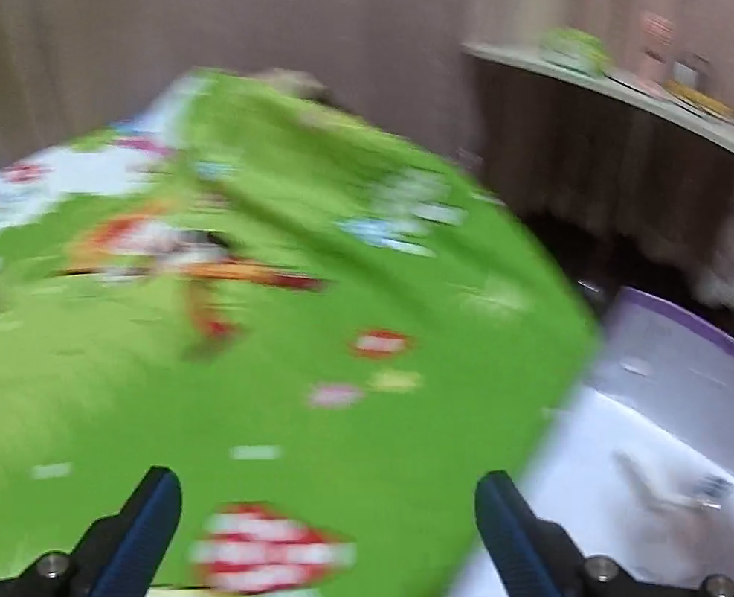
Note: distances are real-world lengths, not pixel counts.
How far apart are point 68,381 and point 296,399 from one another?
0.161 metres

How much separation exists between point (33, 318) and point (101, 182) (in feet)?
0.842

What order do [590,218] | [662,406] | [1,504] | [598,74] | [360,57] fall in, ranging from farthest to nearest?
1. [590,218]
2. [598,74]
3. [360,57]
4. [662,406]
5. [1,504]

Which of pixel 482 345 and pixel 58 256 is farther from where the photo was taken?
pixel 58 256

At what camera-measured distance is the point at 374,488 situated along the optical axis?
0.216 meters

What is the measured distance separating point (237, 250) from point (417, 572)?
299 millimetres

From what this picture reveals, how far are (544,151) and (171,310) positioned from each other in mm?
1534

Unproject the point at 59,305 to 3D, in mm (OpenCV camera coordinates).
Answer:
(-257, -1, 324)

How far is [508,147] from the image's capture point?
128.4 cm

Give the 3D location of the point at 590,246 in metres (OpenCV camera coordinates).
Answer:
(0.836, -0.210, 1.564)

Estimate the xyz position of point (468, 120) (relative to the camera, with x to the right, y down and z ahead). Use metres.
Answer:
(0.248, -0.432, 1.030)

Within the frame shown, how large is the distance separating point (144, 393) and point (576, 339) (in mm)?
298

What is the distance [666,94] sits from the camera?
0.916m

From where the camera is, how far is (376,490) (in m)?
0.215

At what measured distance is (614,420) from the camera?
0.382 m

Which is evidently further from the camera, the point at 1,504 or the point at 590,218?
the point at 590,218

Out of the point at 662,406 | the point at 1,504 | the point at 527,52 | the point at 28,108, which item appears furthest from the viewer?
the point at 527,52

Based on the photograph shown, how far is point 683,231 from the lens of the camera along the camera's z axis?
1369mm

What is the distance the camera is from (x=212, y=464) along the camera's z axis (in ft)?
0.725

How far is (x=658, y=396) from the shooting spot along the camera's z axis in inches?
14.54

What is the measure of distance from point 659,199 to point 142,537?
1.795 metres

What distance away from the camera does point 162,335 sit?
0.298 meters
